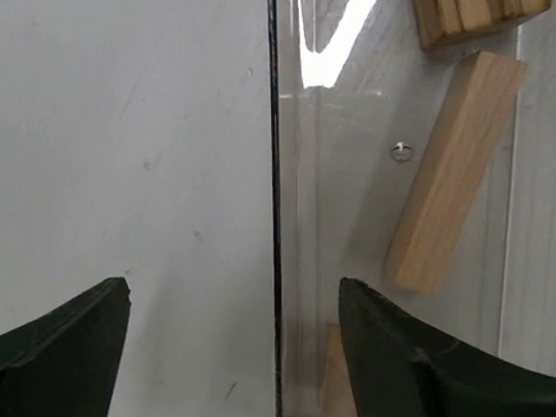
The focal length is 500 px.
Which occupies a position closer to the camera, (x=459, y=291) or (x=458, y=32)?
(x=458, y=32)

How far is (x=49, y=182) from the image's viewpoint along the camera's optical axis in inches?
7.86

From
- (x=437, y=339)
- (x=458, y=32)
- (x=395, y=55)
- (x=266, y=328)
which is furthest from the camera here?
(x=266, y=328)

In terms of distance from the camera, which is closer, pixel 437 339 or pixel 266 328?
pixel 437 339

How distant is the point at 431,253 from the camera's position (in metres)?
0.17

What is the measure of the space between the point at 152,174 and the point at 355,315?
0.10 metres

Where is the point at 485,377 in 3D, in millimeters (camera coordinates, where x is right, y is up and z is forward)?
(31, -25, 75)

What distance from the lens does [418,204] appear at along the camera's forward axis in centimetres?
16.9

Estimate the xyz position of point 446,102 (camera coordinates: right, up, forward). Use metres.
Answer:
(0.056, 0.035, 0.172)

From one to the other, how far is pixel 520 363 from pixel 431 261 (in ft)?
0.20

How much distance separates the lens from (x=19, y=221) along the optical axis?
20.4 cm

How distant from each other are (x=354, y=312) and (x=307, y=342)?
0.08 meters

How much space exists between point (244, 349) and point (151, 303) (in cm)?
4.3

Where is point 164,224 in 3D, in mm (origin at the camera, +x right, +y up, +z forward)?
(-45, -6, 197)

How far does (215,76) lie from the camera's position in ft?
0.61

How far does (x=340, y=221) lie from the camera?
0.617 feet

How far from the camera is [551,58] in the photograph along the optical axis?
0.17 metres

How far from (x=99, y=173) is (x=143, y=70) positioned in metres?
0.04

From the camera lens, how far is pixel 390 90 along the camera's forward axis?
17.8 cm

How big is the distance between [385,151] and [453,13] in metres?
0.05

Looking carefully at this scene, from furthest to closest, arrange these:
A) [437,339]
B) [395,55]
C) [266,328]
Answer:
[266,328]
[395,55]
[437,339]

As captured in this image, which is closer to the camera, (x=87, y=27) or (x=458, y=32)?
(x=458, y=32)

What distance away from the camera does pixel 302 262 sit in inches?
7.58
